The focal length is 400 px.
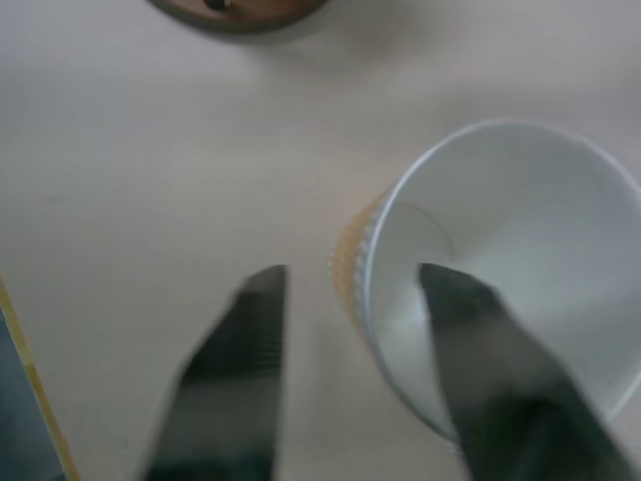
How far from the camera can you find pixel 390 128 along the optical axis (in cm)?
16.7

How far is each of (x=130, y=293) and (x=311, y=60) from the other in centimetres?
11.8

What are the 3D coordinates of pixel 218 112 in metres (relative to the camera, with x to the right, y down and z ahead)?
(-0.038, -0.051, 0.156)

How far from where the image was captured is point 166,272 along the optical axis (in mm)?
157

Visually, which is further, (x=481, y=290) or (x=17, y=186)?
(x=17, y=186)

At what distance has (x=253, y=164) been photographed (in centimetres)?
16.0

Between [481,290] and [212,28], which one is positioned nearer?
[481,290]

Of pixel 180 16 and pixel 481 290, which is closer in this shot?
pixel 481 290

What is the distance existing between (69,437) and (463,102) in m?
0.214

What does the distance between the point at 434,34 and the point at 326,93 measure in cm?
5.6

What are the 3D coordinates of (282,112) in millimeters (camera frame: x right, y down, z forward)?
(-13, -52, 160)

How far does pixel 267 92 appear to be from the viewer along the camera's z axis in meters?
0.158

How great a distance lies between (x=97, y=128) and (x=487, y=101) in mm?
163

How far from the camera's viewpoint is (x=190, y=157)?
0.156 metres

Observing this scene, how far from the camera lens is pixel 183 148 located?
155 mm

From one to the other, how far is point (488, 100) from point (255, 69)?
0.337 feet

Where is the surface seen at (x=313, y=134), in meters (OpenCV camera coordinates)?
(-0.001, -0.043, 0.162)

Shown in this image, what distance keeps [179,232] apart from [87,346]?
0.186ft

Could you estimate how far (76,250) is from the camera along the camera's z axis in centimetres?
15.2

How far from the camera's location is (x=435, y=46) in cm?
17.0

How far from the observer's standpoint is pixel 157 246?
0.512ft
